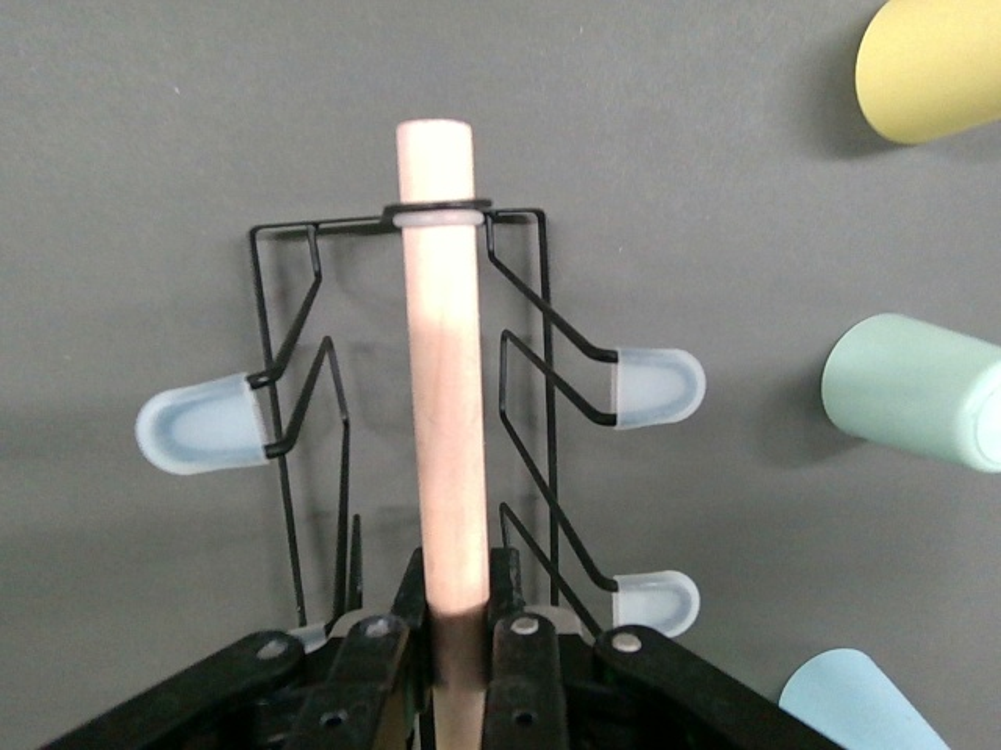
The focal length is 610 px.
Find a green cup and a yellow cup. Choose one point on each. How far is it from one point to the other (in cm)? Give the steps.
Green cup: pixel (909, 383), depth ≈ 29.6 cm
Yellow cup: pixel (929, 53), depth ≈ 27.4 cm
Difference in the image plane ≈ 15.0 cm
Depth difference = 29.6 − 27.4 = 2.2 cm
Total distance = √(difference in the image plane² + depth difference²) = √(15.0² + 2.2²) = 15.2 cm
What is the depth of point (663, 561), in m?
0.36
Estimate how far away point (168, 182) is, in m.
0.26
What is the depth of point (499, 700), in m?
0.09
